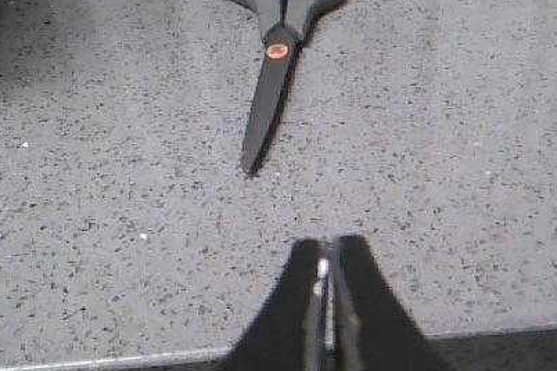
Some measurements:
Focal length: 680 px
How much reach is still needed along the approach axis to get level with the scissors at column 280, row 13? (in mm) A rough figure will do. Approx. 266 mm
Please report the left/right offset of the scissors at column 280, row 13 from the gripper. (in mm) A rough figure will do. 24 mm left
